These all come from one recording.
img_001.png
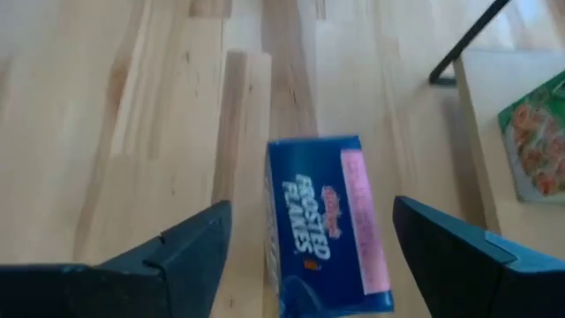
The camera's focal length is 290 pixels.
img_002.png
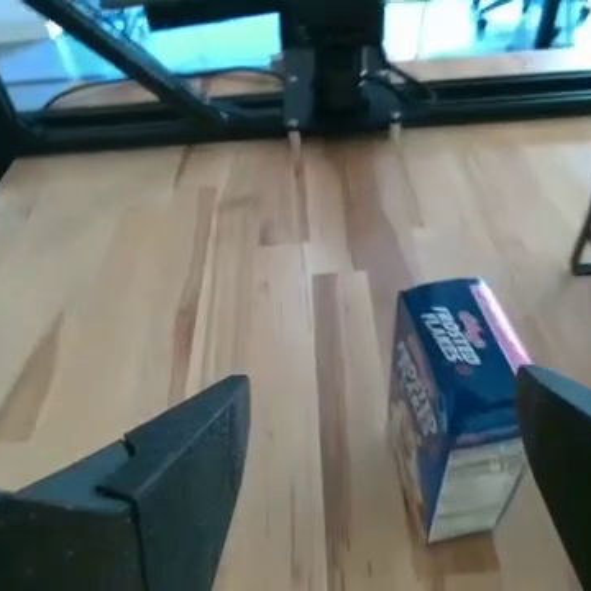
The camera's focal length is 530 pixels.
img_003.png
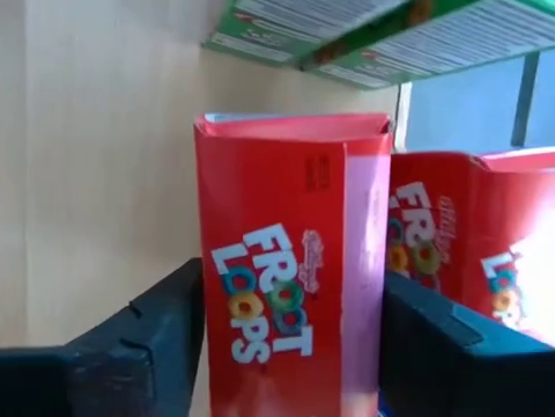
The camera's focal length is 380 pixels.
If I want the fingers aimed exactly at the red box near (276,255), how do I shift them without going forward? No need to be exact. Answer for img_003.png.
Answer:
Left 1 centimetre, up 2 centimetres.
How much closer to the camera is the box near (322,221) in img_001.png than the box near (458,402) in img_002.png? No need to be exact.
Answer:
9 centimetres.
